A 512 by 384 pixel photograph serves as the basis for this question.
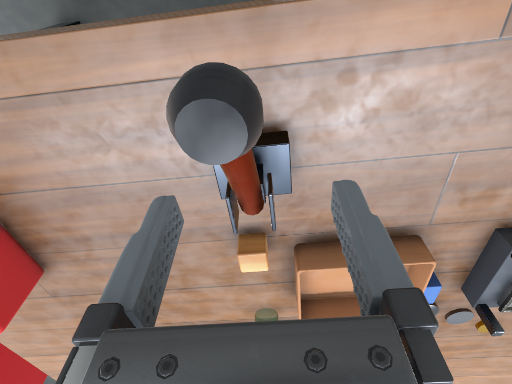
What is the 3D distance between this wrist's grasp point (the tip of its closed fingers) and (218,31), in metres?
0.249

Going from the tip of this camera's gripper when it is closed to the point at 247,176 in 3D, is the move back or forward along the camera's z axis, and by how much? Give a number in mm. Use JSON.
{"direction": "forward", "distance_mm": 100}

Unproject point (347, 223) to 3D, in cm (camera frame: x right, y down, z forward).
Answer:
(3.3, 1.1, 10.2)

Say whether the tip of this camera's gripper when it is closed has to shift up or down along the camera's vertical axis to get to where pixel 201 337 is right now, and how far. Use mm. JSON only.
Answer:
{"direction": "down", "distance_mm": 29}

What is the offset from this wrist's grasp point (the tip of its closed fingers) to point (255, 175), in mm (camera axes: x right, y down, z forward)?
(0, -19, 114)

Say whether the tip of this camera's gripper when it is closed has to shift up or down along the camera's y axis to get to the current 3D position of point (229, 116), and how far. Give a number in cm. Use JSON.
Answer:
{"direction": "up", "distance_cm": 4.0}

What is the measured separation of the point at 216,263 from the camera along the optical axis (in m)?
0.548

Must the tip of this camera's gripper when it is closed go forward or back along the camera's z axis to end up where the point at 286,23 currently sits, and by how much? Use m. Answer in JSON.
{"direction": "forward", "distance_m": 0.168}

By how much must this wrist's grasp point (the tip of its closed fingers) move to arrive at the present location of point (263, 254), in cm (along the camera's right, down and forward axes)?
(1.3, 9.5, 32.6)

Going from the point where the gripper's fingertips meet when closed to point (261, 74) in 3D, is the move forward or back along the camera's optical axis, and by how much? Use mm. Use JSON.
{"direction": "forward", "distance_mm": 200}

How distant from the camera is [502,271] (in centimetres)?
48.5

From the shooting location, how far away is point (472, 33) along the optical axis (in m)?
0.303

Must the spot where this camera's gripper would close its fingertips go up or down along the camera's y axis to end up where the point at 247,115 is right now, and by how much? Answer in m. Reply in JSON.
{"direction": "up", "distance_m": 0.041}

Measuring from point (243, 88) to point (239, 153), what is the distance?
3.2cm

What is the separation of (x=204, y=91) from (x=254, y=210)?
7.51 inches

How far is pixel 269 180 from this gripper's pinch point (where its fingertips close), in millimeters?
183

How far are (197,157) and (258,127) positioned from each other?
0.116 ft

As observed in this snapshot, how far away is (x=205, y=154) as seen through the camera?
0.485 ft

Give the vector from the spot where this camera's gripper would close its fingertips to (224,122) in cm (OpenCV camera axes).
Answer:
(-1.4, -3.8, 0.7)

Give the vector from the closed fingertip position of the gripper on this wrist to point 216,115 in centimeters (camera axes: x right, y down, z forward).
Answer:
(-1.8, -4.0, 0.4)
